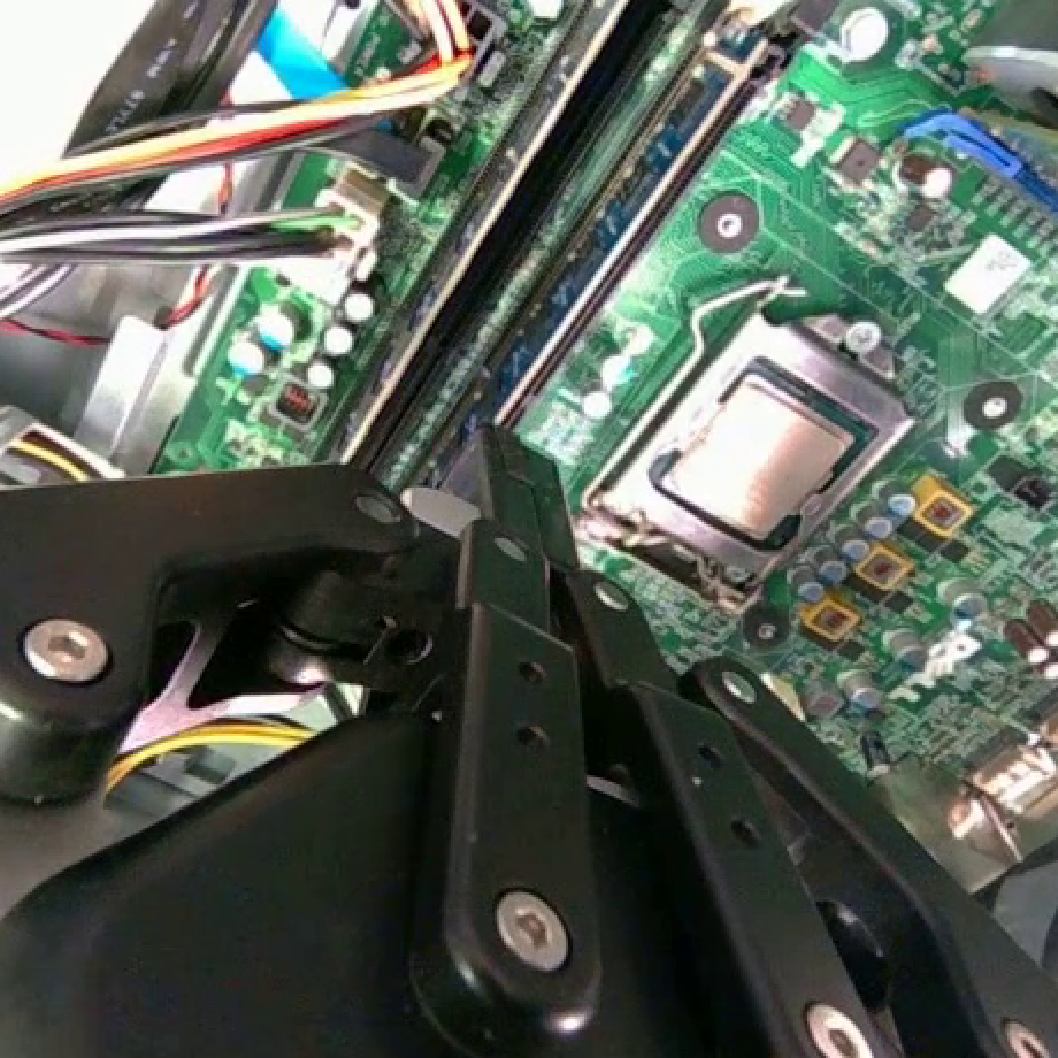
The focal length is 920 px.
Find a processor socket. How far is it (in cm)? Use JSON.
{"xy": [737, 465], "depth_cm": 20.7}
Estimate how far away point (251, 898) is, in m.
0.065
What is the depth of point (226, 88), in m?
0.137
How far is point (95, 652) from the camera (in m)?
0.076
